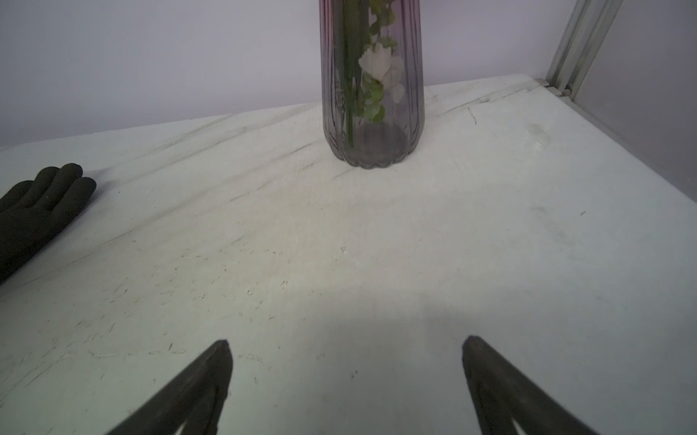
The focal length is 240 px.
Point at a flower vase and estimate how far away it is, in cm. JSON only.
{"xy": [371, 30], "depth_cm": 17.4}
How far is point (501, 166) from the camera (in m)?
0.227
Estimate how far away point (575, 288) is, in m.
0.150
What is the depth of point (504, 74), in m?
0.355
